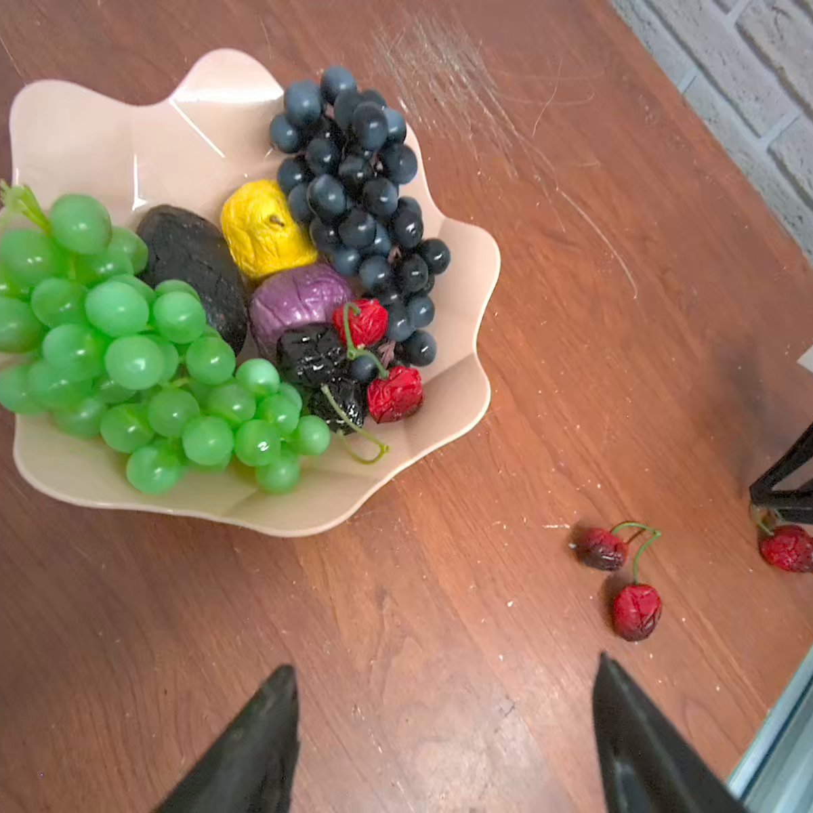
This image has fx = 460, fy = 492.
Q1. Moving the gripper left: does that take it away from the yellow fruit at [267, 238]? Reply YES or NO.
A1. NO.

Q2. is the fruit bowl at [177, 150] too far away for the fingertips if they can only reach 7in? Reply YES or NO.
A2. YES.

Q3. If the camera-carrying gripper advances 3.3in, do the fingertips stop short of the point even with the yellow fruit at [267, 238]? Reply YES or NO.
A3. YES.

